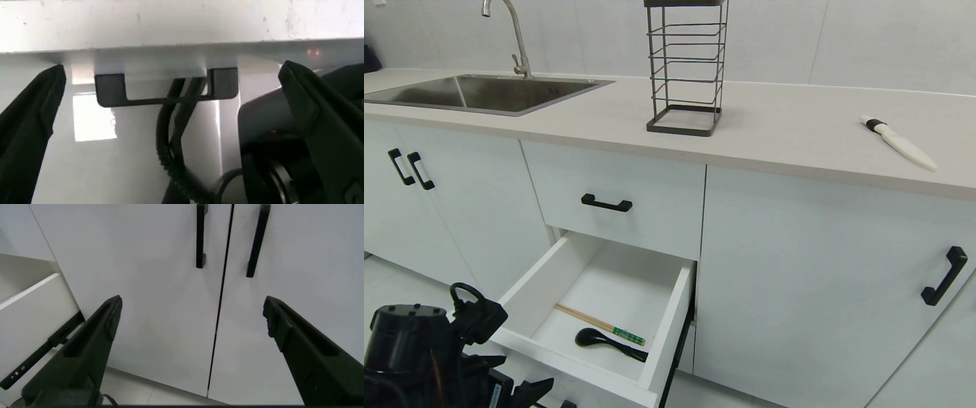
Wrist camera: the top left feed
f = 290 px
Of the two, point 229,120 and point 77,194, the one nearest the camera is point 229,120.
In the depth comparison of point 197,134 and point 49,172, the closer one is point 197,134.
In this image, the depth of point 75,201 is roughly 56 cm.
The camera sees point 292,173 at a depth of 48 cm.
Between point 49,172 and point 224,118, the distance is 37 cm.
Judging by eye, point 224,118 is 41 cm from the camera.
